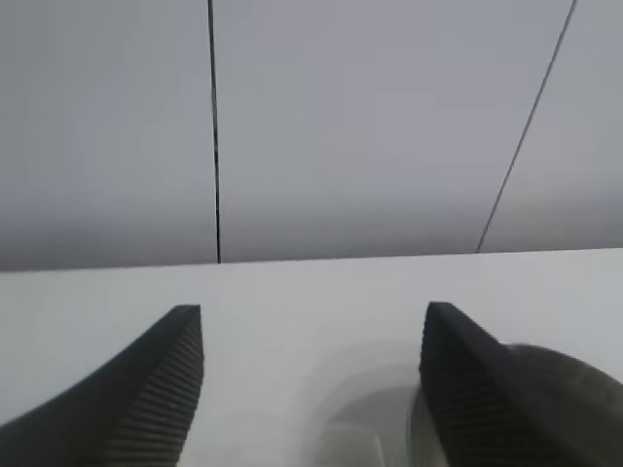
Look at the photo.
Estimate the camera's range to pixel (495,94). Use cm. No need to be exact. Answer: Maybe 57 cm.
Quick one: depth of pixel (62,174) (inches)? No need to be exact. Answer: 22 in.
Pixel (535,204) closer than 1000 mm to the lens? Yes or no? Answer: yes
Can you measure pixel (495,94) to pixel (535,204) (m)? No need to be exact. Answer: approx 0.19 m
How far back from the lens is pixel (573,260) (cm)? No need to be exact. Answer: That's 62 cm.
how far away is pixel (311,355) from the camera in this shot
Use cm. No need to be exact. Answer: Pixel (311,355) sits about 47 cm away.
